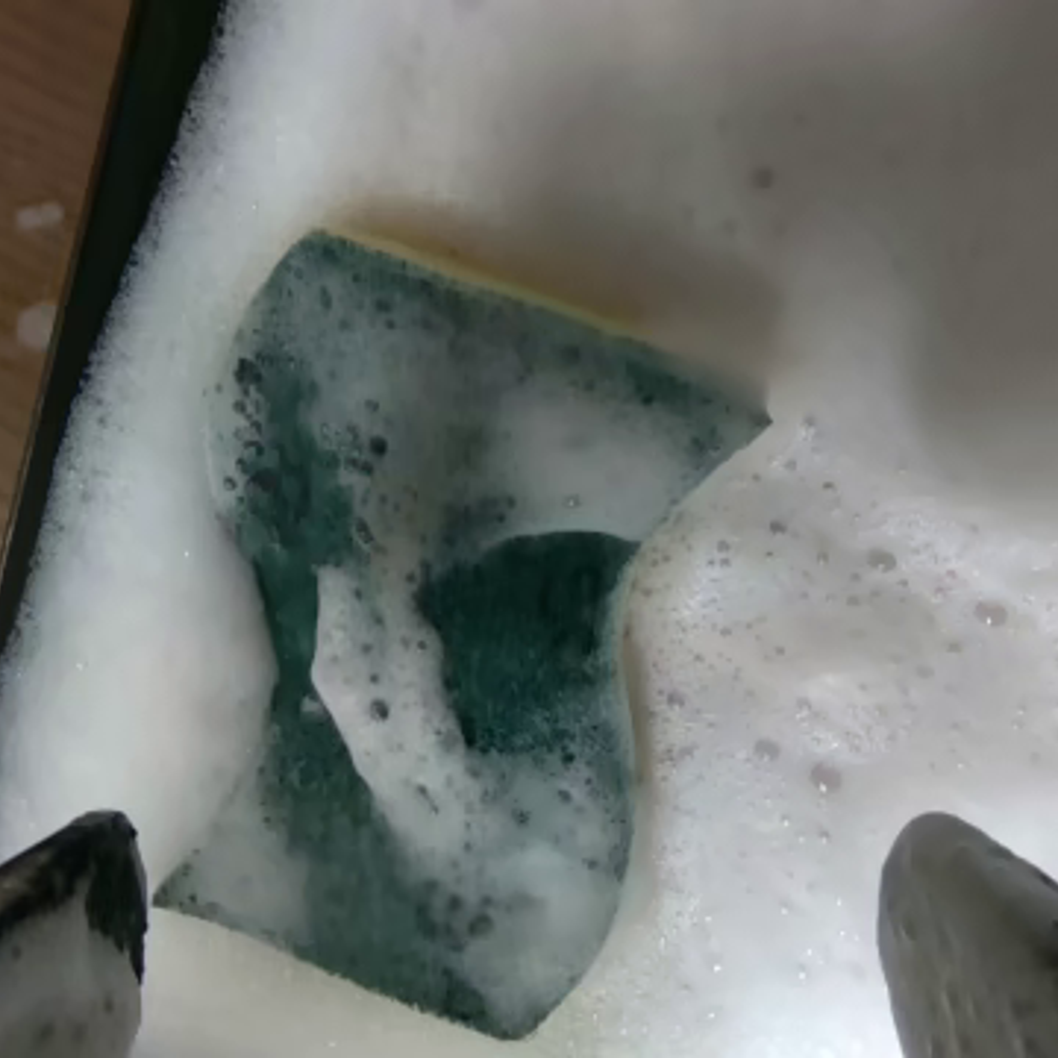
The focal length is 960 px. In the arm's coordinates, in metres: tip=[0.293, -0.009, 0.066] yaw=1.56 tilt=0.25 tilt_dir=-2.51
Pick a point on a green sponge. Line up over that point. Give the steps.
Green sponge: pixel (454, 677)
Spot straight below the gripper: (559, 680)
Error right in the picture ≈ -0.015 m
Error up in the picture ≈ 0.000 m
Picture right, in the arm's axes = (cos(yaw), sin(yaw)) = (cos(1.56), sin(1.56)) = (0.011, 1.000)
Picture up, in the arm's axes = (-sin(yaw), cos(yaw)) = (-1.000, 0.011)
Move = error right * picture right + error up * picture up = -0.015 * (0.011, 1.000) + 0.000 * (-1.000, 0.011) = (0.000, -0.015) m
Goal = tip + move = (0.293, -0.009) + (0.000, -0.015) = (0.293, -0.024) m
Distance to move = sqrt(0.000^2 + (-0.015)^2) = 0.015 m
Already lined up (within 0.02 m)? 0.015 < 0.02, so yes
